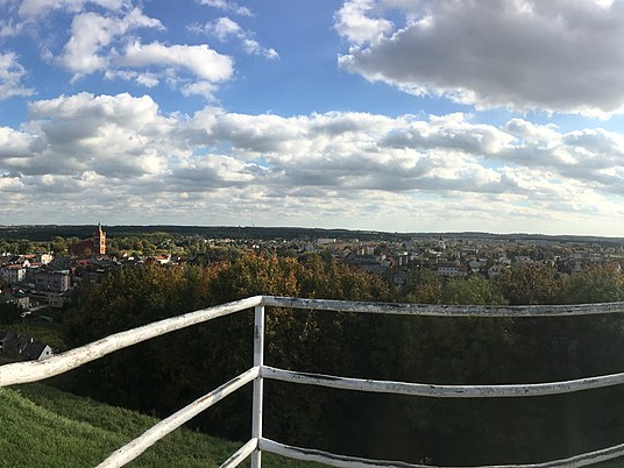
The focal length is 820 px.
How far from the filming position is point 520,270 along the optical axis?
29.6 m

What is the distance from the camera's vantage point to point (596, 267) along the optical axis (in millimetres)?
29238

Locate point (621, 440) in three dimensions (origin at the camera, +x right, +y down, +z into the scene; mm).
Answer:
(8589, 5724, 21540)

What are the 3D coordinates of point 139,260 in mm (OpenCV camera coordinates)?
(-7907, 1271, 41877)

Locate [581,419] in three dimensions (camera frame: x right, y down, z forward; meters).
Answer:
(7.55, 5.17, 21.85)

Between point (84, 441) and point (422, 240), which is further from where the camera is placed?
point (422, 240)

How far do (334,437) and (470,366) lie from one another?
503 cm

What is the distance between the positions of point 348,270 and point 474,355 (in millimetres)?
10579

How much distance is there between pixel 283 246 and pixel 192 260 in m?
8.28

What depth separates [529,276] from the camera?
94.4 feet

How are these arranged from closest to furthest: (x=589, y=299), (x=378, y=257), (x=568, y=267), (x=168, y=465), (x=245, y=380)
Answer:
(x=245, y=380)
(x=168, y=465)
(x=589, y=299)
(x=568, y=267)
(x=378, y=257)

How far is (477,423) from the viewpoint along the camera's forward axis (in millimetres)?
21808

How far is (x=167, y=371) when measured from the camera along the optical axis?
29.3 meters

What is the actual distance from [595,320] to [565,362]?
152 cm

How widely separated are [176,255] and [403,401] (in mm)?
23644

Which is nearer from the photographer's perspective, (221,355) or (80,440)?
(80,440)

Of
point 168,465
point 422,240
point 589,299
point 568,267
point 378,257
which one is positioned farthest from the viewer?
point 422,240

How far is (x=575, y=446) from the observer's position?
2235 centimetres

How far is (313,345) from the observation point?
2561 cm

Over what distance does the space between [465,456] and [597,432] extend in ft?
12.6

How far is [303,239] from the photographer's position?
56675 millimetres

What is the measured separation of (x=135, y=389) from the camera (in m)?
30.6

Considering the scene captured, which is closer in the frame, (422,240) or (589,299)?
(589,299)
